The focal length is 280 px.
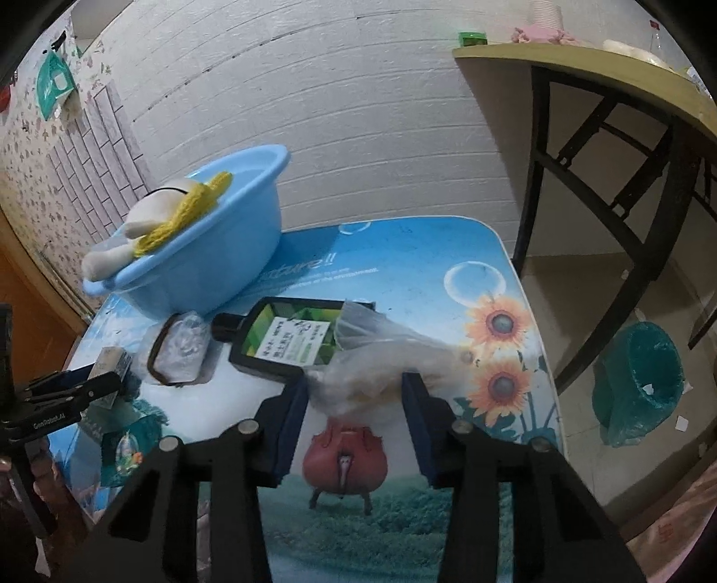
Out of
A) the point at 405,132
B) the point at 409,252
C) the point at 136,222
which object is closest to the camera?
the point at 136,222

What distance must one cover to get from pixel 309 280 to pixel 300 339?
85mm

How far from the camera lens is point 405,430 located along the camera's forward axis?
5.33 inches

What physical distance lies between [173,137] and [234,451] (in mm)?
850

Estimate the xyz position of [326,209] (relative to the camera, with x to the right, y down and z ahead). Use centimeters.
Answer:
(-8.3, -26.3, 74.7)

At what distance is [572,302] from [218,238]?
96.2 centimetres

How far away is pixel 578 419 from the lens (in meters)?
0.518

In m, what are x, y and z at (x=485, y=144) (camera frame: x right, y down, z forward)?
(0.331, -0.401, 0.558)

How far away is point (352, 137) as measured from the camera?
0.584 meters

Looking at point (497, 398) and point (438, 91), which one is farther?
point (438, 91)

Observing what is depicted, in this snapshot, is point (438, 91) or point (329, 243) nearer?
point (329, 243)

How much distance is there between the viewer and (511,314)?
0.557 ft

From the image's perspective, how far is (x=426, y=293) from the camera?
200 mm

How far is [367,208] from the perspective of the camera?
2.422ft

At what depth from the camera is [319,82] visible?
1.561 ft

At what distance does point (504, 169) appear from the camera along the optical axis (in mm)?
600

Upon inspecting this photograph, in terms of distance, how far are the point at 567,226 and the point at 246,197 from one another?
3.165ft
